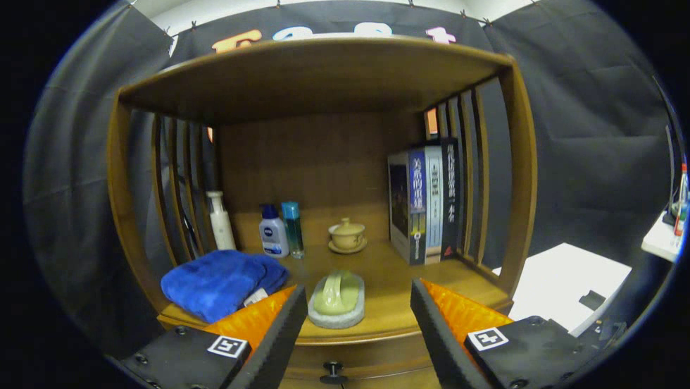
the camera and the countertop at pixel <391, 284> more than 20 centimetres apart? True or false?
Answer:
true
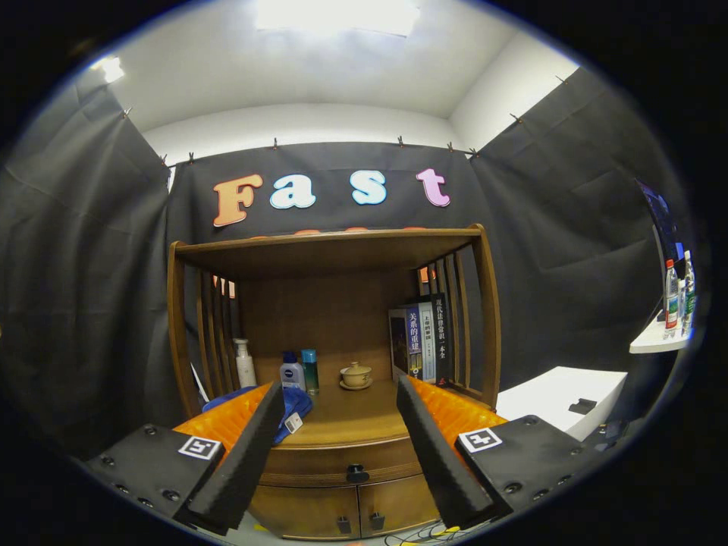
the camera and the lid at pixel <355, 367> more than 27 centimetres apart? True or false?
Answer:
true
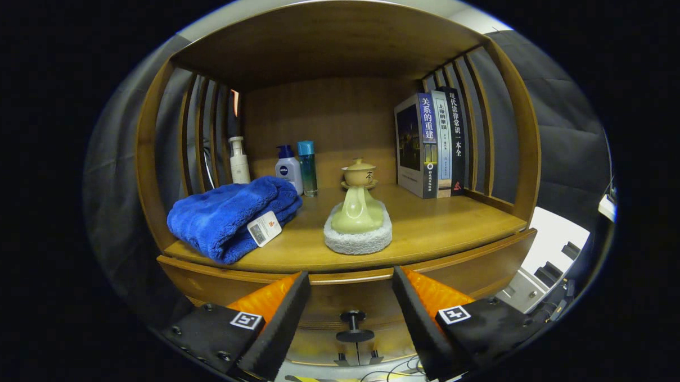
the camera and the folded blue towel at pixel <231, 215> more than 9.6 centimetres apart? True or false?
Answer:
true
